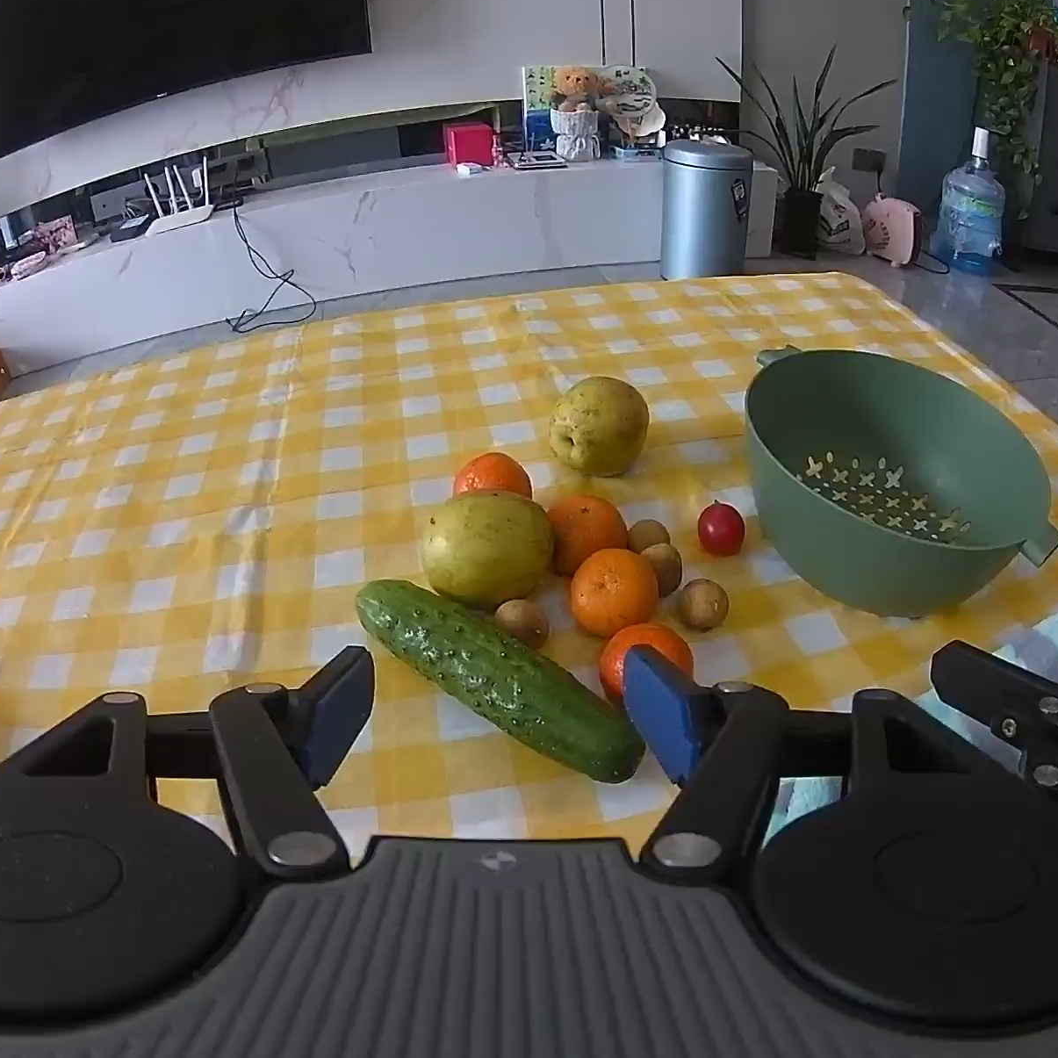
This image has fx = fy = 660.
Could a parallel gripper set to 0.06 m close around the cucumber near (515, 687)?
Yes
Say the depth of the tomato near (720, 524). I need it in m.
0.355 m
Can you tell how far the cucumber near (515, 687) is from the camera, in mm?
268 mm
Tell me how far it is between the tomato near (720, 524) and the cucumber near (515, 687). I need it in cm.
16.1 cm
